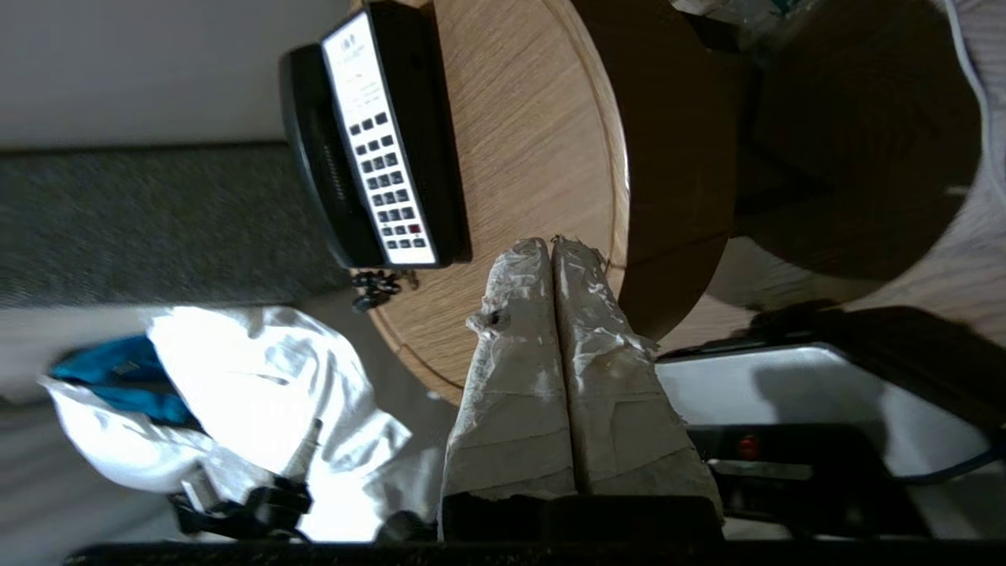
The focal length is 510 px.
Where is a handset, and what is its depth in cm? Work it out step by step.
Position in the image: (314, 158)
Edge pixels: (291, 51), (357, 266)
Span in pixels = √((357 − 291)² + (266 − 51)²) = 225 px
Real span ≈ 19.2 cm
Distance = focal length × real span / span in pixels = 510 × 19.2 / 225 = 43.5 cm
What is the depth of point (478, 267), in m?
0.436
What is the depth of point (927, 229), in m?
0.678
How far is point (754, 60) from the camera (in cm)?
78.5
